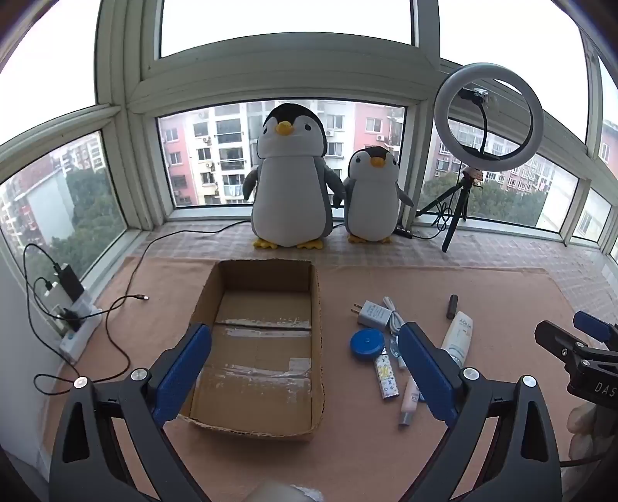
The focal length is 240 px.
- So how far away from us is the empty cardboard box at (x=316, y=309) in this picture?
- It's about 0.313 m away.
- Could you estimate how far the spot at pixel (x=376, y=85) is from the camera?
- I'd say 0.373 m.
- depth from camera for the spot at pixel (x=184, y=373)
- Roughly 0.077 m from the viewpoint.
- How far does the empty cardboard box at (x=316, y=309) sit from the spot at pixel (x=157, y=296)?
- Estimated: 0.312 m.
